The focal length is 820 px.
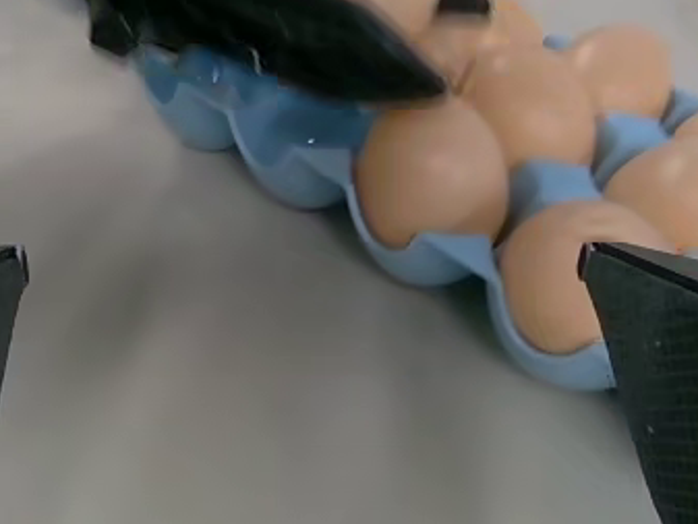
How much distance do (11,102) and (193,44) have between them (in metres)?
0.11

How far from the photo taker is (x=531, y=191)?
9.42 inches

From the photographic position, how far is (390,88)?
8.36 inches

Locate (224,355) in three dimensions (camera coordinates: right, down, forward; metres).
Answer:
(-0.033, 0.024, 0.214)

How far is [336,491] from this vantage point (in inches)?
7.38

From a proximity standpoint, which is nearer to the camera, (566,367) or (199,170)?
(566,367)

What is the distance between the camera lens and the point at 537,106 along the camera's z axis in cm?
25.9

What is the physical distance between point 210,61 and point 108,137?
0.06 m

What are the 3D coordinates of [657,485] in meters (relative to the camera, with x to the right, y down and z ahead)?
(0.033, 0.024, 0.092)

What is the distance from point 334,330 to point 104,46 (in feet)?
0.34

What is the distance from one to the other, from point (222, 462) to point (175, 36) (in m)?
0.11

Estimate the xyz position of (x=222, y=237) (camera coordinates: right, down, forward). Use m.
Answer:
(-0.039, -0.008, 0.252)

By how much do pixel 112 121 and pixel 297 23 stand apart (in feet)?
0.39

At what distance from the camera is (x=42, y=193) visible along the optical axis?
0.25m

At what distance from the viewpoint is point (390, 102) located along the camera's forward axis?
8.67 inches

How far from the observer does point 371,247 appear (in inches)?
9.28

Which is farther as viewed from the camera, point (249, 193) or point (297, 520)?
point (249, 193)

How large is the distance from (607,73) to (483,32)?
0.149ft

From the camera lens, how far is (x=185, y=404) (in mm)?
198

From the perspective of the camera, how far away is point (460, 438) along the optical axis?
0.679ft

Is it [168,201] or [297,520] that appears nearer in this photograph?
[297,520]
